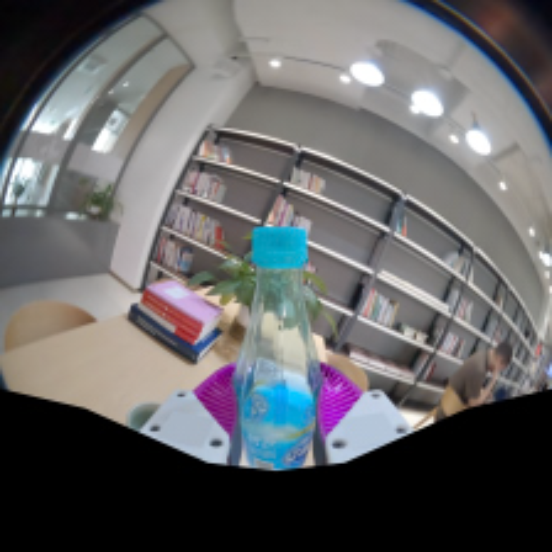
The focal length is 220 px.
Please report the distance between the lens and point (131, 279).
Close to 204.7 cm.
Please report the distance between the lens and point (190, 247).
Close to 229.0 cm.
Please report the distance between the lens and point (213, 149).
Close to 198.1 cm.
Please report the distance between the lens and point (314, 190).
Close to 192.4 cm.
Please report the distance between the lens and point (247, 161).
Close to 212.7 cm.
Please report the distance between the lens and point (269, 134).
Close to 211.2 cm.
